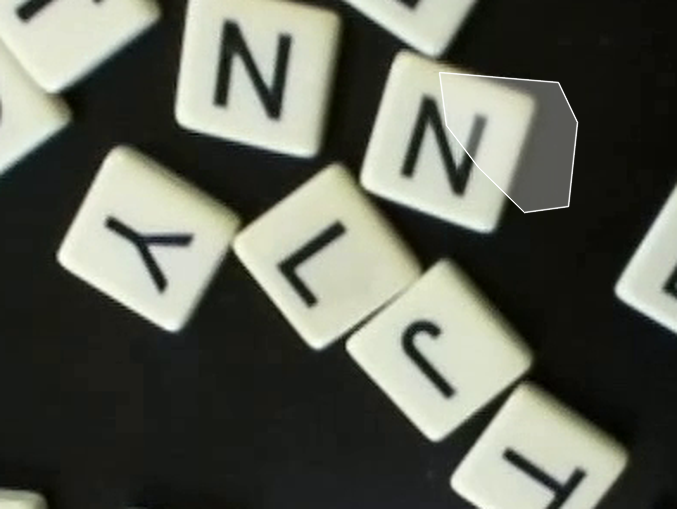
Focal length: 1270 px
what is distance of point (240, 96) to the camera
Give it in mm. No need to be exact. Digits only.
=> 174
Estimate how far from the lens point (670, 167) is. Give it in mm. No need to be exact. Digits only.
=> 162
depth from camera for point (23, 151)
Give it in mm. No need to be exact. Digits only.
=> 186
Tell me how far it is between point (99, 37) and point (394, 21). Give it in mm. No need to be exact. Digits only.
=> 39
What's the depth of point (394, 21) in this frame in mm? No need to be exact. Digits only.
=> 167
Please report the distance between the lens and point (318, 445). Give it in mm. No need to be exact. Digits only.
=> 185
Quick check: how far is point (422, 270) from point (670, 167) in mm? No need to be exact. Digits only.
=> 37
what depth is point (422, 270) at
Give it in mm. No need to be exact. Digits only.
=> 175
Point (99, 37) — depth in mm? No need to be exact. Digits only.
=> 178
